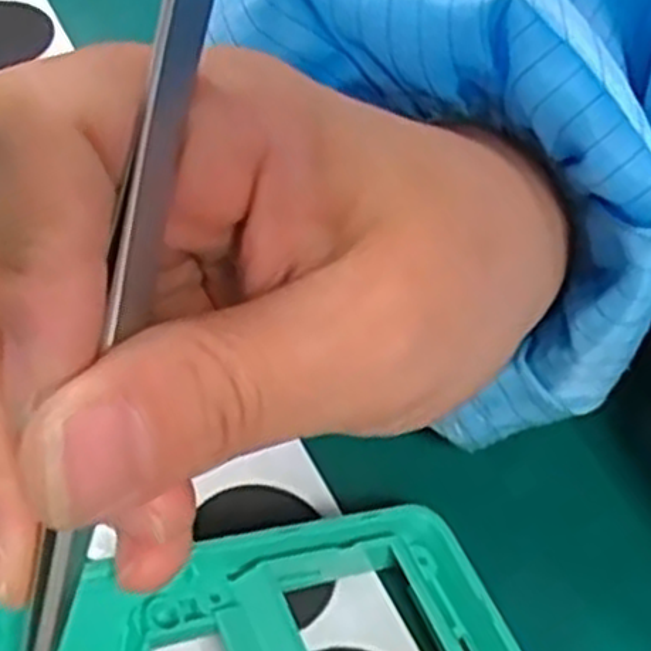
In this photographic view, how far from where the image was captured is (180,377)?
0.124 meters

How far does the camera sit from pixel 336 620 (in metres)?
0.187

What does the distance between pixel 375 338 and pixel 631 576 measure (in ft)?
0.325

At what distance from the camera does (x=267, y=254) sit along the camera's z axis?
5.61 inches

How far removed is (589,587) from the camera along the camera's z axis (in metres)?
0.204

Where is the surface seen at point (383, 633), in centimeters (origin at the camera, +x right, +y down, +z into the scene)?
(1.0, 5.4, 18.7)

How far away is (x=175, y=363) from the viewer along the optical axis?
0.408ft

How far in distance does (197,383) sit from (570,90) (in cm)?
7.8

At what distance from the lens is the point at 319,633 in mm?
185

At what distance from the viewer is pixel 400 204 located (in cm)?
14.4

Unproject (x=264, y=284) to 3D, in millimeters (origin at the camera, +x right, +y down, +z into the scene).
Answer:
(-9, -6, 144)

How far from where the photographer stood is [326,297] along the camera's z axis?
139mm

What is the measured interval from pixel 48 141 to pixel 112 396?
0.103ft

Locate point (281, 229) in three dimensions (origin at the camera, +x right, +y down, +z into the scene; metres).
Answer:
(-0.006, -0.014, 0.141)

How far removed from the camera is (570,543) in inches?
8.16
